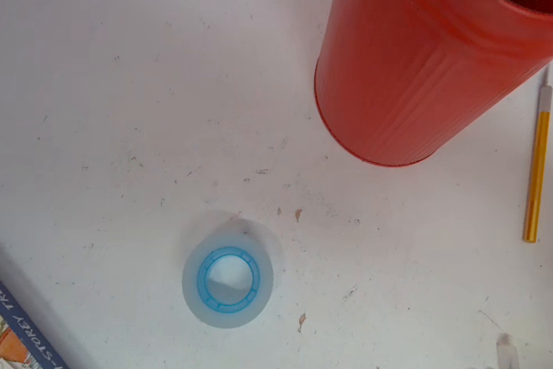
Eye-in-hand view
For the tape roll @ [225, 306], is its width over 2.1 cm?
Yes
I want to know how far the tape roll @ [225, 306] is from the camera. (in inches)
8.5
